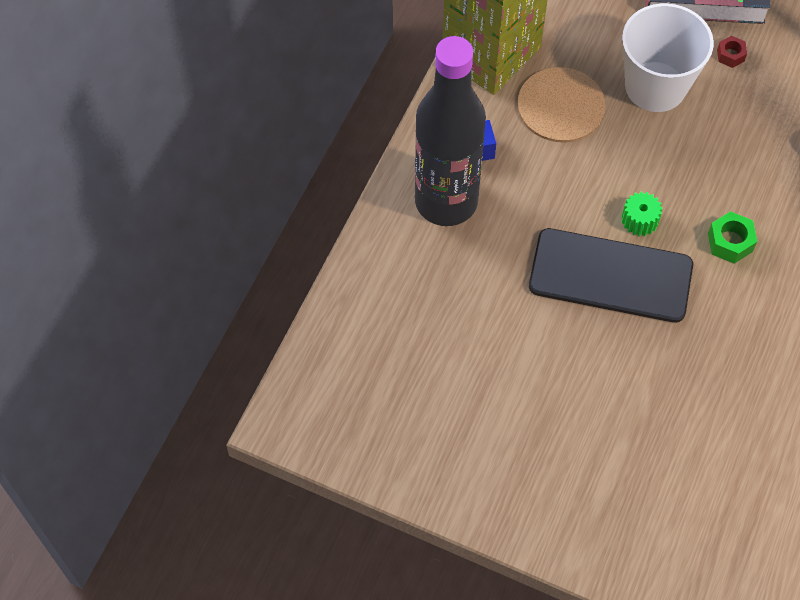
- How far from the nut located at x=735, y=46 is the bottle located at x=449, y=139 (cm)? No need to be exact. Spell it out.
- thirty-eight centimetres
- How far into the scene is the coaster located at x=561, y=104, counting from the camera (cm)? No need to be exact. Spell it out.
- one hundred forty-four centimetres
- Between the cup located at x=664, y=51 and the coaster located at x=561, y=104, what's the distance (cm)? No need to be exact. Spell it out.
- twelve centimetres
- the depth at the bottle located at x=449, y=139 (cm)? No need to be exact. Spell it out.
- one hundred twenty-six centimetres
